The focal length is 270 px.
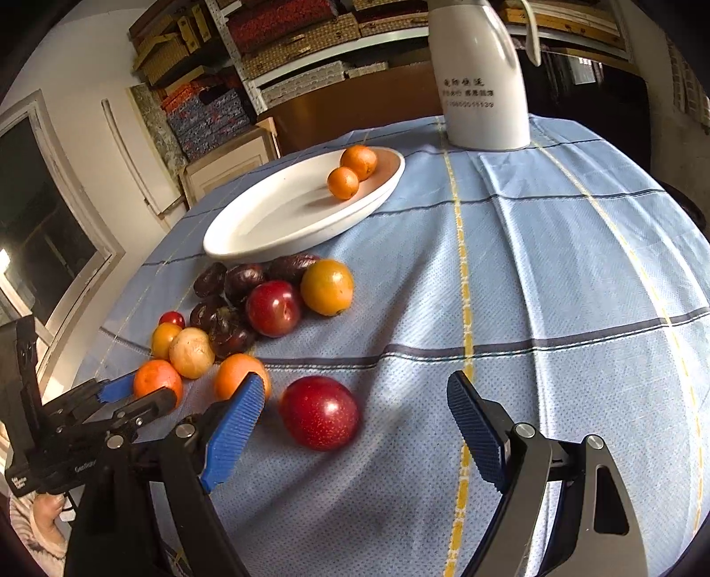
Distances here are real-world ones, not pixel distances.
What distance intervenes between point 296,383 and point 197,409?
107 mm

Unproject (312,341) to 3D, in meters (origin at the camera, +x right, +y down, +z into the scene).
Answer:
(-0.030, 0.026, 0.184)

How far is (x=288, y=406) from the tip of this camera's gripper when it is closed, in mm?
37

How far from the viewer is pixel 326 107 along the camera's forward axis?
956 millimetres

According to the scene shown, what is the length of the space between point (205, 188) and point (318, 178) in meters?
1.21

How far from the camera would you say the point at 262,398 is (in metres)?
0.11

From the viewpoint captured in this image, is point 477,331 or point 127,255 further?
point 127,255

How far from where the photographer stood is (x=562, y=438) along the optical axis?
3.58 inches

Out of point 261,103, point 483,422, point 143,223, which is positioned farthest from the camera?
point 143,223

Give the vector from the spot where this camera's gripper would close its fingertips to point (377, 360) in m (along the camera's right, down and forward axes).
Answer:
(0.011, -0.003, 0.028)

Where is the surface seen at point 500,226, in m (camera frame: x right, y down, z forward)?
(0.121, -0.064, 0.202)

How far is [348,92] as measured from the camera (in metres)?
0.90

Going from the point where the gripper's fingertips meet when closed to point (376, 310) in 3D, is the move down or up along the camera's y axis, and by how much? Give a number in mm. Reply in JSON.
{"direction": "up", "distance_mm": 31}

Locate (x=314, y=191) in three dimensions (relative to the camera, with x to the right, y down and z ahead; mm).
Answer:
(-59, -155, 358)

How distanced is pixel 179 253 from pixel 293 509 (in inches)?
17.82

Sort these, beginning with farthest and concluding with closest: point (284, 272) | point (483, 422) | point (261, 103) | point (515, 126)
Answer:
point (261, 103)
point (515, 126)
point (284, 272)
point (483, 422)

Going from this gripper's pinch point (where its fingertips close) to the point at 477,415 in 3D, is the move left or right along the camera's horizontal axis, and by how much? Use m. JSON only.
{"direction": "right", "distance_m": 0.039}

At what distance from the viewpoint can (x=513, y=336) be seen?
0.14m

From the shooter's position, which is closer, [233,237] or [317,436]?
[317,436]

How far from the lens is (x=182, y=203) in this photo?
1.29m

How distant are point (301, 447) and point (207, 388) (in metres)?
0.10

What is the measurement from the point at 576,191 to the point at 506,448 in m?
0.29

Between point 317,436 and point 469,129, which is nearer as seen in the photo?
point 317,436

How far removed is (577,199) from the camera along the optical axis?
0.641 feet

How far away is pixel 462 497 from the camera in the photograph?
9.2cm

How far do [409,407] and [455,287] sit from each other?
0.286 ft

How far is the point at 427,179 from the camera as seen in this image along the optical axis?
0.29 m
